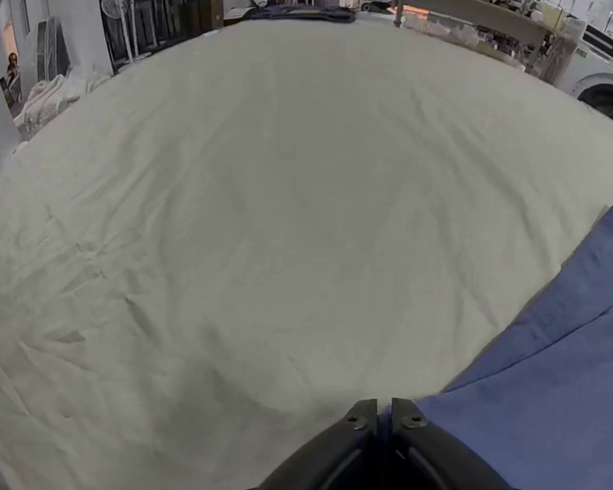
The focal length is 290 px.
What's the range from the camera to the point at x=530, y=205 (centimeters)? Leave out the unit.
21.1
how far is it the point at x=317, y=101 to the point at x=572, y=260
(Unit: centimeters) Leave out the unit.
30.4
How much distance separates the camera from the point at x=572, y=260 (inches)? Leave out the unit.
6.6
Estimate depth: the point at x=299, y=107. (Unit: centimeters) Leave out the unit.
29.8
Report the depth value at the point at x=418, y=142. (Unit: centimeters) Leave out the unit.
25.9
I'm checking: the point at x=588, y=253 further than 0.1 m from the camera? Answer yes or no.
yes
